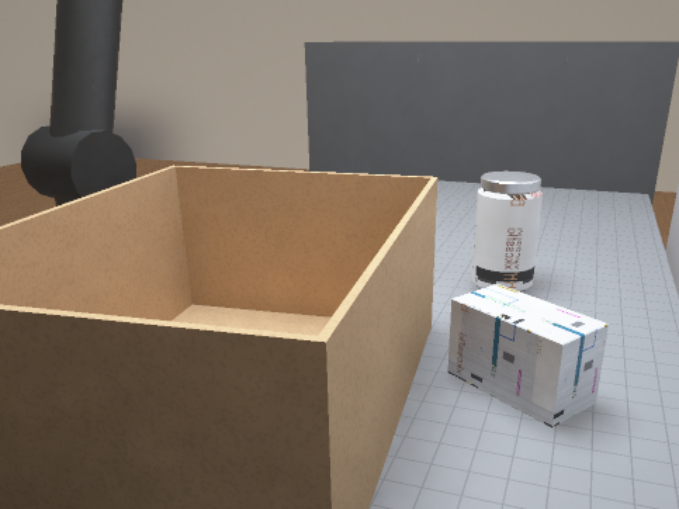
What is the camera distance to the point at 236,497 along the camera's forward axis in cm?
34.2

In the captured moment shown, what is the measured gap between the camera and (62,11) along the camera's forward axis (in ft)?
2.286

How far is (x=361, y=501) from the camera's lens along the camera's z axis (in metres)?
0.402

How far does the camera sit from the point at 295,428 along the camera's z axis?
0.316 metres

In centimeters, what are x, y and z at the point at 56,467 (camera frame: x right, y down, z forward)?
(-16.6, 12.5, 37.1)

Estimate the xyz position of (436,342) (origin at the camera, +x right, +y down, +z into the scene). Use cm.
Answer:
(10.5, 9.5, 67.6)

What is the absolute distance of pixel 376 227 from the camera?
0.691 m

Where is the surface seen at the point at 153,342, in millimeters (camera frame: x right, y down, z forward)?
(-94, 45, 323)

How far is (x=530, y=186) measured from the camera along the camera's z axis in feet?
2.505

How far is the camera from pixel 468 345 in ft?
1.898

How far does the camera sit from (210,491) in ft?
1.133

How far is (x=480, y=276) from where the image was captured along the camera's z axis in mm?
813
